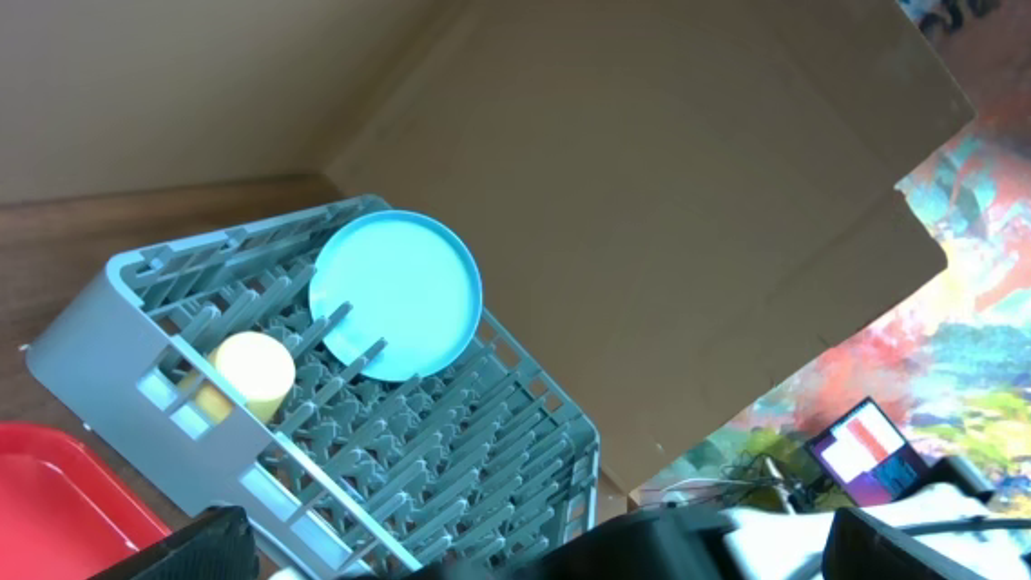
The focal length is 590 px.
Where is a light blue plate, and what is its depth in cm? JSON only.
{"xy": [395, 263], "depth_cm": 65.9}
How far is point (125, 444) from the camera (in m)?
0.419
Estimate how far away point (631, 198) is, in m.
0.945
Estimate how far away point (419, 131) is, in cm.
96.2
